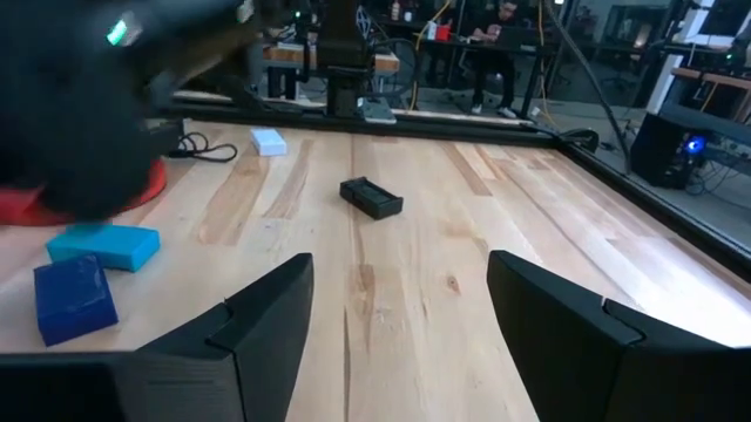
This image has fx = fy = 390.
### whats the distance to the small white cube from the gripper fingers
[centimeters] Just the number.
42

